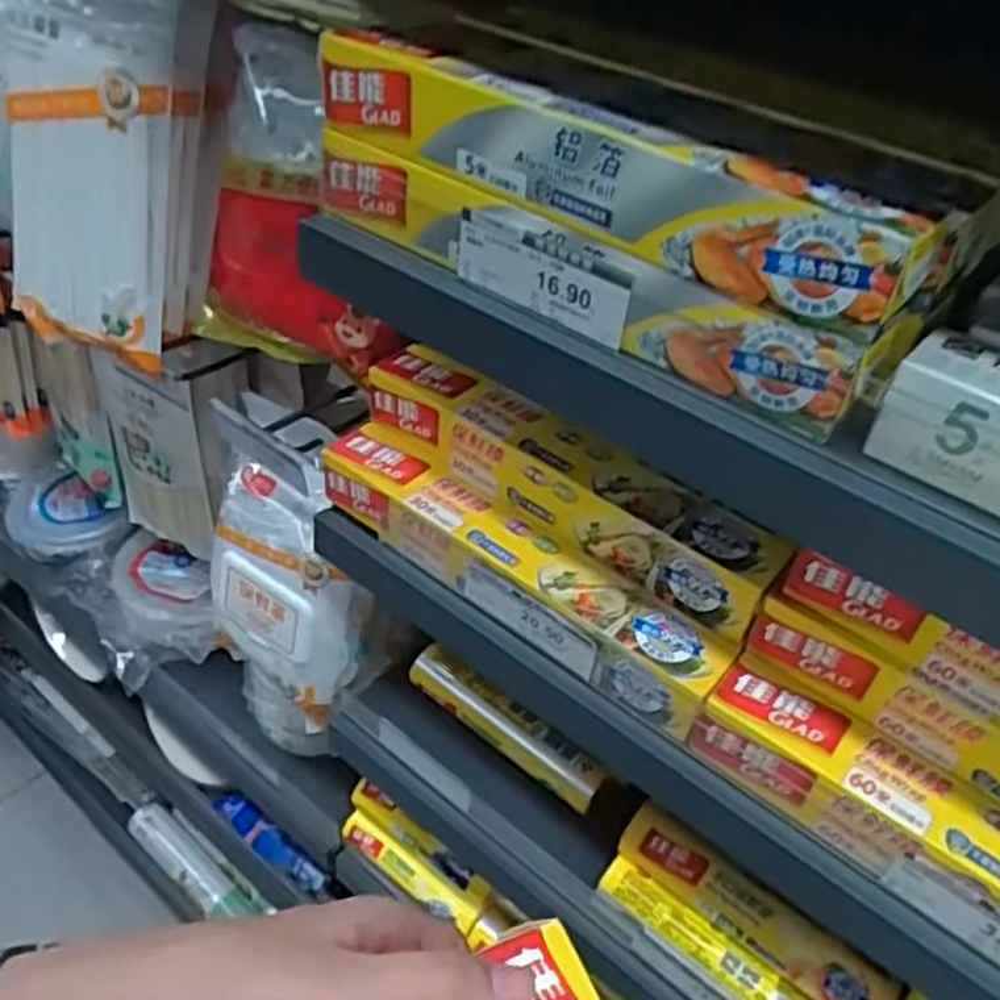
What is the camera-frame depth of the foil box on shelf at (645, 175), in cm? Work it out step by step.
Opposite edges: (321, 94), (923, 282)
Physical size across the line of sight ≈ 29.9 cm
Size in pixels = √((923 - 321)² + (282 - 94)²) = 631 px
Focal length ≈ 880 px
Distance from the camera = focal length · physical size / size in pixels = 880 · 29.9 / 631 = 41.7 cm
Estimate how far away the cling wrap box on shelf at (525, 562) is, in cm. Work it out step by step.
Opposite edges: (324, 450), (705, 700)
Physical size across the line of sight ≈ 30.8 cm
Size in pixels = √((705 - 324)² + (700 - 450)²) = 456 px
Distance from the camera = focal length · physical size / size in pixels = 880 · 30.8 / 456 = 59.4 cm
